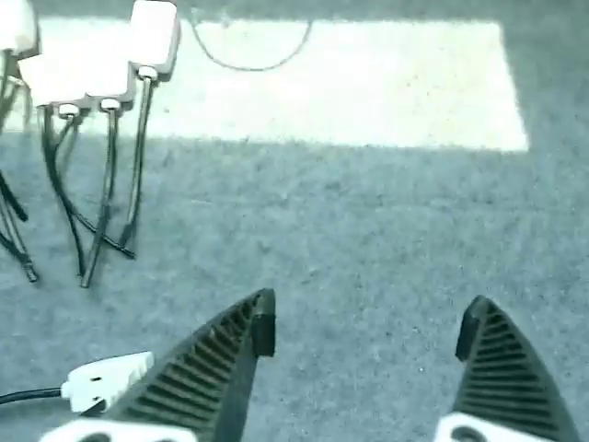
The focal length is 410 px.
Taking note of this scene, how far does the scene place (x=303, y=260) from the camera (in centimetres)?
29.8

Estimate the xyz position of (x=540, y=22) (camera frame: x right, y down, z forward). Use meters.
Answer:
(0.189, -0.159, 0.333)

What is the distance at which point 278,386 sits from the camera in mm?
286

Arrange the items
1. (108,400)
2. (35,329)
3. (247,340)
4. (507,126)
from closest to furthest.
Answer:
(247,340) < (108,400) < (35,329) < (507,126)

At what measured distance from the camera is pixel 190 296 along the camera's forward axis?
0.29 m

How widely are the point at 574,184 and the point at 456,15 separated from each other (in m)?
0.16

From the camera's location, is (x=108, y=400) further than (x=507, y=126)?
No

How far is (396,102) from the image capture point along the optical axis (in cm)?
31.9

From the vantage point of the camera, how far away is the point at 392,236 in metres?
0.30

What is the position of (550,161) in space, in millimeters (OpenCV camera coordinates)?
(187, -45, 317)

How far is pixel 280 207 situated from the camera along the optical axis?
304 millimetres

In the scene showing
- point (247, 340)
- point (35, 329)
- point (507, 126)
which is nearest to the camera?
point (247, 340)

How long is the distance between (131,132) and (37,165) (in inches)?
2.78

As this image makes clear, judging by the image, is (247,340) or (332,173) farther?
(332,173)

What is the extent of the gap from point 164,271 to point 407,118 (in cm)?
21.2

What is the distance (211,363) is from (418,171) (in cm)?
25.3

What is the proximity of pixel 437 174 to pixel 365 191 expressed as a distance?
5.6cm

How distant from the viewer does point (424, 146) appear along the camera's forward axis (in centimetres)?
31.5

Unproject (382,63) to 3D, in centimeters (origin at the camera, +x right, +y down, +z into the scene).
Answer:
(6.0, -12.3, 32.3)

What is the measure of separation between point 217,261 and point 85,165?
120mm

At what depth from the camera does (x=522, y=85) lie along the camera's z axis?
12.79 inches

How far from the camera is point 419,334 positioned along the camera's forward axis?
0.29 meters

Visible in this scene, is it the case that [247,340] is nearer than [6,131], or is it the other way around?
[247,340]
